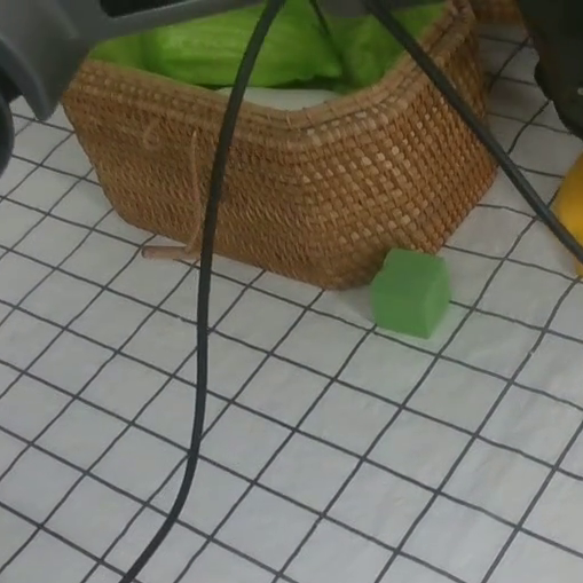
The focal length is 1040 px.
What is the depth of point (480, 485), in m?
0.545
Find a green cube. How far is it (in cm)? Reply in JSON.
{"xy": [407, 293], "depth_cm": 59.1}
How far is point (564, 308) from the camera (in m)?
0.605
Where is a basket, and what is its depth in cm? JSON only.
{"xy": [361, 173], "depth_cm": 57.5}
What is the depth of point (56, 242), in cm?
74.7
